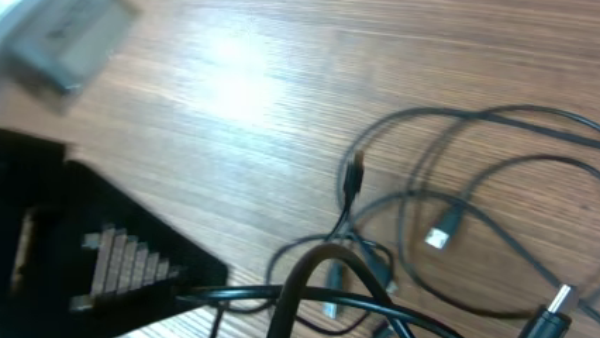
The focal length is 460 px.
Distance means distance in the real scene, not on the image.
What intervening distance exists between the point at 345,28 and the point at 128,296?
0.308 metres

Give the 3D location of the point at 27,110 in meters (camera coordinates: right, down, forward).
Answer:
(-0.325, -0.070, 0.521)

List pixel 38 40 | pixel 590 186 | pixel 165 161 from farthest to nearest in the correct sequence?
1. pixel 165 161
2. pixel 590 186
3. pixel 38 40

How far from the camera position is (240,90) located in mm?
425

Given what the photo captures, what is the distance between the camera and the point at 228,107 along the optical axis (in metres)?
0.428

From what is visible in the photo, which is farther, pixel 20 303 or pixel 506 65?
pixel 506 65

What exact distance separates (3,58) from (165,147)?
311 millimetres

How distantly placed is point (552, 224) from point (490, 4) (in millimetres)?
167

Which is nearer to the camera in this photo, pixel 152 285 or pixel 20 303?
pixel 20 303

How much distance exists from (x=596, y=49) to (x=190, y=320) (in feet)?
1.273

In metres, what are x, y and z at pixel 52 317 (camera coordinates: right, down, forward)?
(-0.079, 0.047, 0.136)

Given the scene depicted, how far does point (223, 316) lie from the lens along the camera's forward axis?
0.407m

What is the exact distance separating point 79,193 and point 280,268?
10.67 inches

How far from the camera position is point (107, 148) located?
18.57 inches

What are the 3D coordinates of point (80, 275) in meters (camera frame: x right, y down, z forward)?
(-0.072, 0.035, 0.142)

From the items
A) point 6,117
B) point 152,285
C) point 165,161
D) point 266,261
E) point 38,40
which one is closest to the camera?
point 38,40

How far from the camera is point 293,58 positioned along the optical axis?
411 mm

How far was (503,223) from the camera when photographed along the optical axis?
34.1 centimetres

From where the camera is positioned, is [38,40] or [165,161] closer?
[38,40]

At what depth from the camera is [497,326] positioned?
1.097ft

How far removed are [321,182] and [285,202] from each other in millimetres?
37

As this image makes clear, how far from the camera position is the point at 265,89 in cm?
41.7

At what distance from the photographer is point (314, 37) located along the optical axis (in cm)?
40.6
